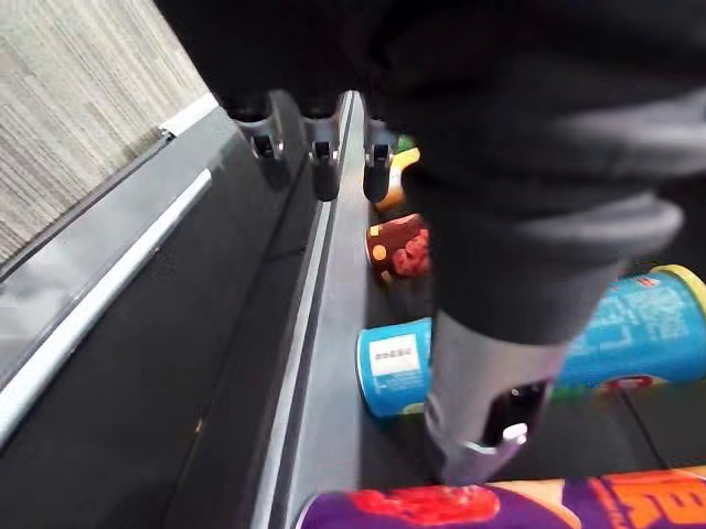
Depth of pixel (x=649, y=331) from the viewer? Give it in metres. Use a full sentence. Pixel (x=649, y=331) is at a depth of 0.168 metres.
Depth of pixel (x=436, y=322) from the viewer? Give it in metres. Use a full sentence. Pixel (x=436, y=322) is at a depth of 0.077 metres.
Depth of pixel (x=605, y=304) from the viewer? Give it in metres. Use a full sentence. Pixel (x=605, y=304) is at a depth of 0.178 metres.
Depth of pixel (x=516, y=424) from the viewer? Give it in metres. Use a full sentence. Pixel (x=516, y=424) is at a depth of 0.080 metres.
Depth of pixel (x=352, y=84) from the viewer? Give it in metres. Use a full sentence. Pixel (x=352, y=84) is at a depth of 0.082 metres.
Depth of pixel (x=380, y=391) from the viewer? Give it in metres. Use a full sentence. Pixel (x=380, y=391) is at a depth of 0.211 metres.
